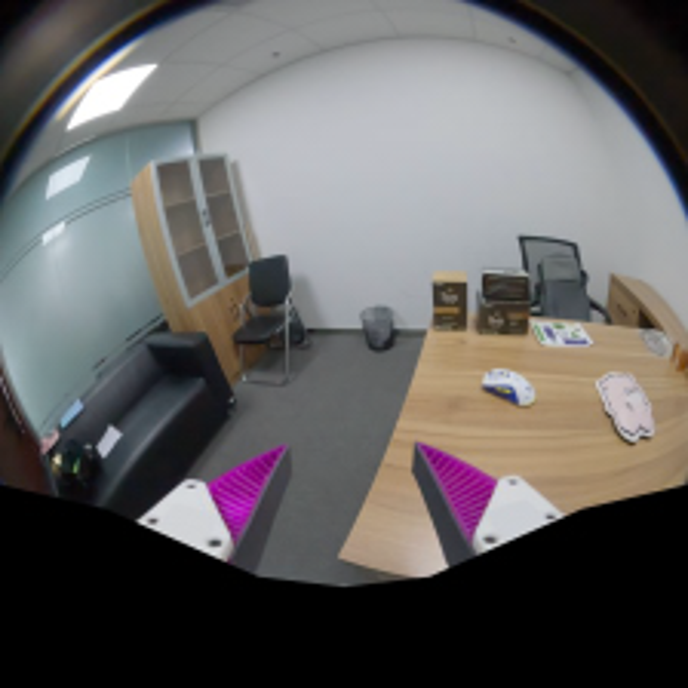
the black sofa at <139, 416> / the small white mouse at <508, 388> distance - 176 cm
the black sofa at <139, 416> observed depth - 121 cm
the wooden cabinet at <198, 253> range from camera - 167 cm
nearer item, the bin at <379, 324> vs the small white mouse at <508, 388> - the small white mouse
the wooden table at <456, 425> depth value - 44 cm
